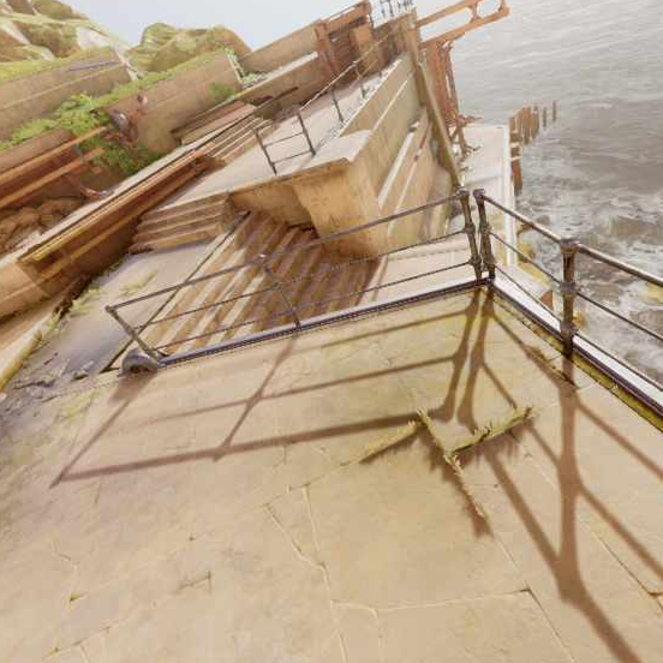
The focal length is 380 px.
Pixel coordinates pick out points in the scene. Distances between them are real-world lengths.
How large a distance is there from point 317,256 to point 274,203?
1670 mm

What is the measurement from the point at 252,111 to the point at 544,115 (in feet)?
60.5

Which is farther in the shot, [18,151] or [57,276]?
[18,151]

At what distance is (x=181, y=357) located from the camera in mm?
4940

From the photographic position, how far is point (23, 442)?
4.96m

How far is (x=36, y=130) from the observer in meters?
10.4

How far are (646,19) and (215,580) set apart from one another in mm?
51679

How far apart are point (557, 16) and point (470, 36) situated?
16.5 m

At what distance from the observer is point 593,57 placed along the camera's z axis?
31.1 metres

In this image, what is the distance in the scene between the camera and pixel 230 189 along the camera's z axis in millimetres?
8634

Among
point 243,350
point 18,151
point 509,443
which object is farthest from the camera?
point 18,151

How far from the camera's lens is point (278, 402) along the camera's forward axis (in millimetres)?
3761

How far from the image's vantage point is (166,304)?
21.9ft

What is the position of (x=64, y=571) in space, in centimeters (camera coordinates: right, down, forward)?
(-220, 196, 326)

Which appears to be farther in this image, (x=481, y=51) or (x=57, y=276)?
(x=481, y=51)

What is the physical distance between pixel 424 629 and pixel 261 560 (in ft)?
3.73

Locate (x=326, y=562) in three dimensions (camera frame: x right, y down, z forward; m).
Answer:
(-0.04, 1.47, 2.54)

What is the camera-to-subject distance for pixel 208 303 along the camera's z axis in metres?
6.84

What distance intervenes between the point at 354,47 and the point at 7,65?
518 inches

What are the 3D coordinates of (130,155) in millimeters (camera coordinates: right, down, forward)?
(-6533, -5733, 12144)

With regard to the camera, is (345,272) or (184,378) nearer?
(184,378)

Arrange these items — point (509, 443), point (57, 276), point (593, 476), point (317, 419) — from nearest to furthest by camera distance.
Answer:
point (593, 476) < point (509, 443) < point (317, 419) < point (57, 276)

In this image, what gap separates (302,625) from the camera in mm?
2340
